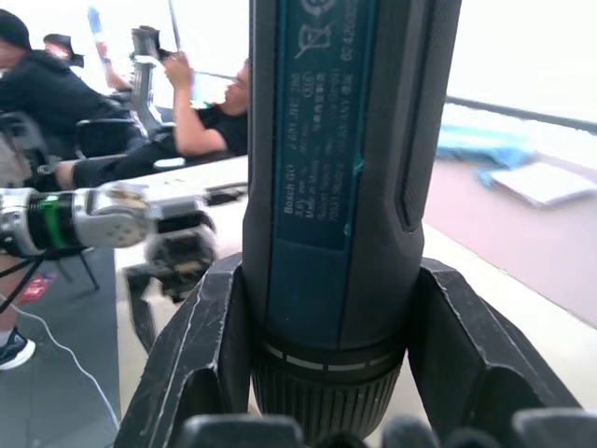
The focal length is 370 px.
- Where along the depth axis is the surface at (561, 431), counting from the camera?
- 4.8 centimetres
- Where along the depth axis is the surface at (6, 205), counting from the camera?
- 32.4 centimetres
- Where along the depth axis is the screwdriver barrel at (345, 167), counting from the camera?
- 6.0 centimetres
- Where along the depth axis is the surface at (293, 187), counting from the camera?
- 6.2 centimetres
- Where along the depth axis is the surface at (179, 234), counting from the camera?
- 33.6 centimetres
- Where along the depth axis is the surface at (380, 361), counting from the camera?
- 7.5 centimetres
